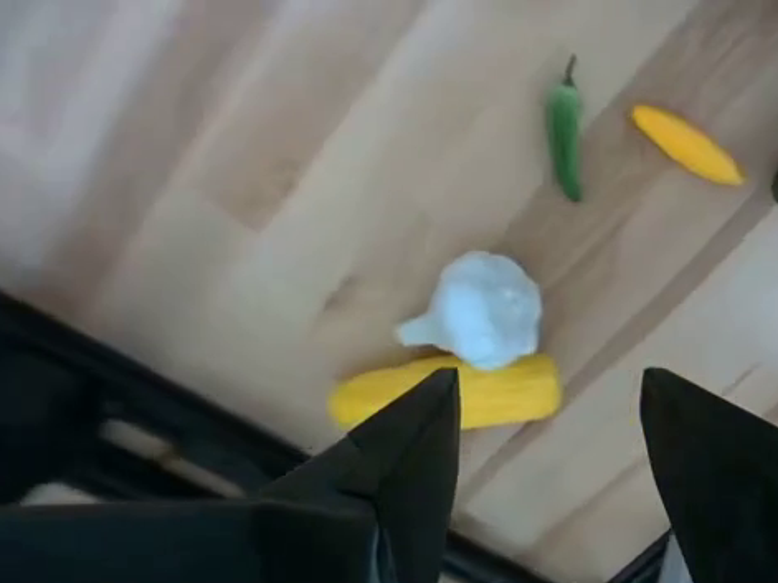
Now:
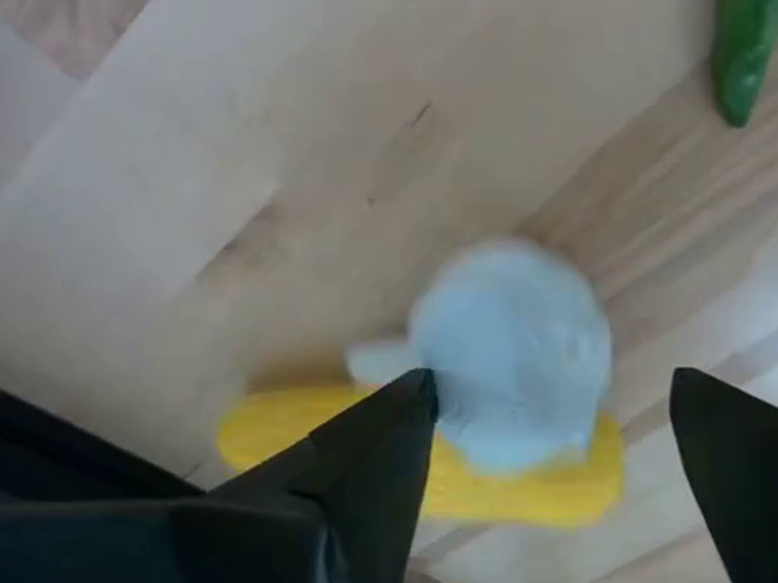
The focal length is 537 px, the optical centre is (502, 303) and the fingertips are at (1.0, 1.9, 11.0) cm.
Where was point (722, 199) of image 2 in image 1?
[582, 240]
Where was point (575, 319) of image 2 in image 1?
[515, 284]
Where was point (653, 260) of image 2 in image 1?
[561, 271]
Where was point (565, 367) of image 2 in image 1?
[513, 309]
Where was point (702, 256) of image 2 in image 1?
[584, 270]
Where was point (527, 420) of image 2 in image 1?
[496, 341]
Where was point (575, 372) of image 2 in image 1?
[519, 311]
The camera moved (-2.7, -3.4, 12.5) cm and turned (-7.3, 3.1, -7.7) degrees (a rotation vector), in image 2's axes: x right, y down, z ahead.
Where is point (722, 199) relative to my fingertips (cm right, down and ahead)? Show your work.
In image 1: (582, 240)
Lens distortion: small
With the camera's turn undone = (582, 240) rotated by (7.3, -3.1, 7.7) degrees = (566, 180)
Shift in x = 566 - 722 = -156 px
Pixels from centre = 566 - 502 = 64 px
Depth = (focal length * move right - pixels from centre * move ahead) / shift = (537 * (-2.7) - 64 * 12.5) / (-156) = (-1449.9 - 800) / (-156) = -2249.9 / (-156) = 14.4 cm
Right of the camera = (x - centre x) * depth / focal length = (722 - 502) * 14.4 / 537 = 5.9 cm
Down from the camera = (y - centre y) * depth / focal length = (199 - 303) * 14.4 / 537 = -2.8 cm
Offset = (right, down, depth) - fingertips = (5.9, -2.8, 14.4) - (1.0, 1.9, 11.0) = (4.9, -4.7, 3.4) cm
Is that point where the fingertips would close? no
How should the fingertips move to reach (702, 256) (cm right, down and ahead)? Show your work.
In image 1: (584, 270)
Lens distortion: small
With the camera's turn undone = (584, 270) rotated by (7.3, -3.1, 7.7) degrees = (564, 211)
Shift in x = 564 - 702 = -138 px
Pixels from centre = 564 - 502 = 62 px
Depth = (focal length * move right - pixels from centre * move ahead) / shift = (537 * (-2.7) - 62 * 12.5) / (-138) = (-1449.9 - 775) / (-138) = -2224.9 / (-138) = 16.1 cm
Right of the camera = (x - centre x) * depth / focal length = (702 - 502) * 16.1 / 537 = 6.0 cm
Down from the camera = (y - centre y) * depth / focal length = (256 - 303) * 16.1 / 537 = -1.4 cm
Offset = (right, down, depth) - fingertips = (6.0, -1.4, 16.1) - (1.0, 1.9, 11.0) = (5.0, -3.3, 5.1) cm
Is that point where the fingertips would close? no
